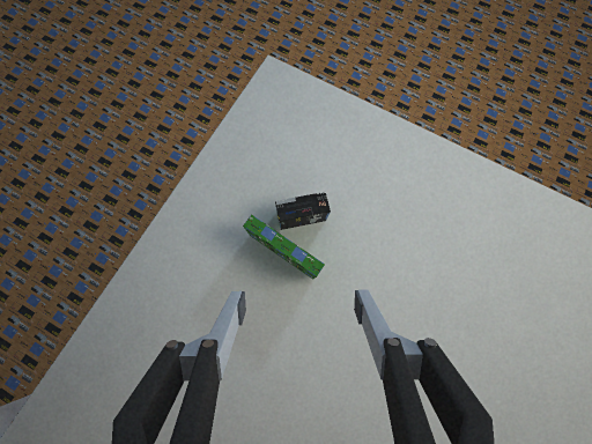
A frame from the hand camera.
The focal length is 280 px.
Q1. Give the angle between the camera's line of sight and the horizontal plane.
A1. 76°

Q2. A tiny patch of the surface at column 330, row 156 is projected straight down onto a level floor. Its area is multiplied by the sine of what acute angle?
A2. 90°

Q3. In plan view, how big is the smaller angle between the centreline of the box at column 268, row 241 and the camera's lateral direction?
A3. 34°

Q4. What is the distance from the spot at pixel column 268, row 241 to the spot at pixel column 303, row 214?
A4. 6.6 cm

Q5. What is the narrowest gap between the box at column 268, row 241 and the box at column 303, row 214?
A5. 1.6 cm

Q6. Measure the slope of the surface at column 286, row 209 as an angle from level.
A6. 0°

